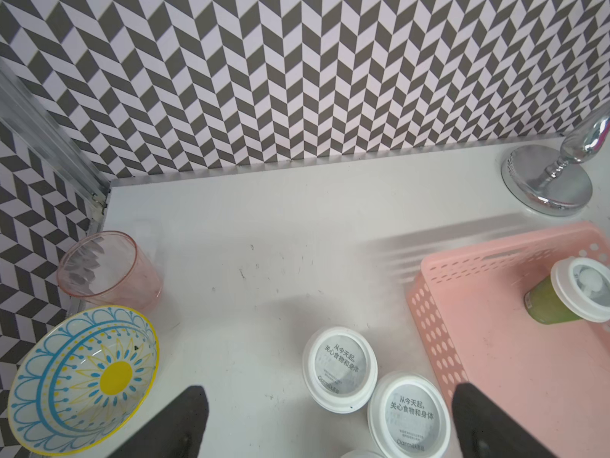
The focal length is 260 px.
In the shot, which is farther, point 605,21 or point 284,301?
point 605,21

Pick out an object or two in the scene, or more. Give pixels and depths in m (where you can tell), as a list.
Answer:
- patterned bowl [84,380]: 0.270 m
- clear pinkish glass [108,269]

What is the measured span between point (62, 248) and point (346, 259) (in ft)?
1.373

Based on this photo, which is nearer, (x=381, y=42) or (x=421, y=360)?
(x=421, y=360)

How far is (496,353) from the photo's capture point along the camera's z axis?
1.018 feet

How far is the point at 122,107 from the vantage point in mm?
375

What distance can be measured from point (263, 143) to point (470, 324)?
0.406m

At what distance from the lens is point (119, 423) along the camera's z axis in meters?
0.223

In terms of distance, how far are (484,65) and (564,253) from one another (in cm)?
30.0

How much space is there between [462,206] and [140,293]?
1.630ft

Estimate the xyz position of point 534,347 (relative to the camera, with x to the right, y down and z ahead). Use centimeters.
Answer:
(29.6, 14.3, 31.5)

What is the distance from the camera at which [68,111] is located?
1.209 feet

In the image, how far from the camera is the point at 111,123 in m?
0.389

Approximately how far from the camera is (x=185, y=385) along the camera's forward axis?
285mm

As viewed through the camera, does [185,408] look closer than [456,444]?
Yes

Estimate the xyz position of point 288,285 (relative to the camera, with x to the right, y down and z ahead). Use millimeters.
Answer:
(-22, 75, 352)

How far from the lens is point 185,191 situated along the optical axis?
0.436 m

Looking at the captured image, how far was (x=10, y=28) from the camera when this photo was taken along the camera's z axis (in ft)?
0.979
